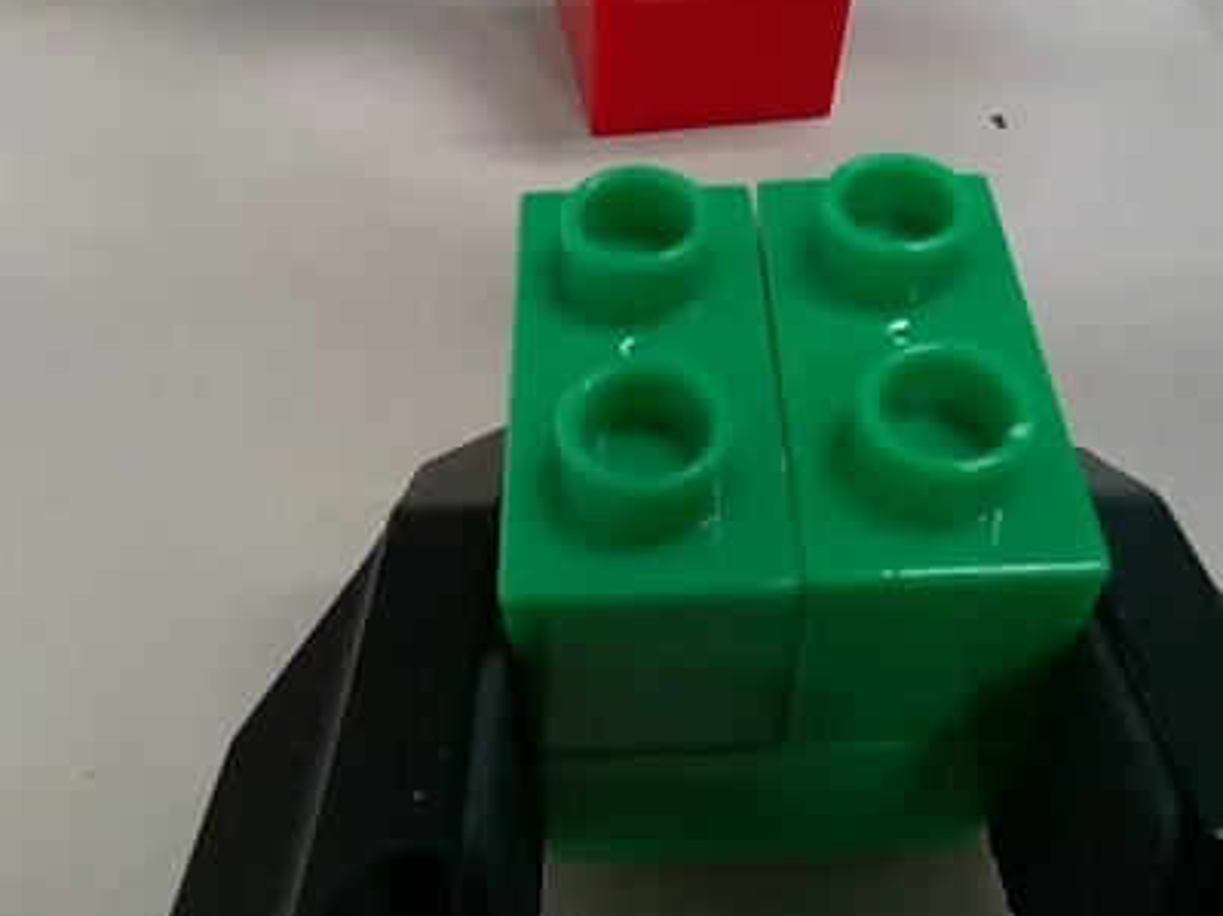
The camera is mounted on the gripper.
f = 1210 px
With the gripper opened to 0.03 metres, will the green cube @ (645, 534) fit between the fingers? yep
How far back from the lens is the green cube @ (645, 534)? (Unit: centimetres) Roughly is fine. Around 7 centimetres.
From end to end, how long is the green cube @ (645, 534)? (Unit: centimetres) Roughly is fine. Around 4 centimetres, longest side.
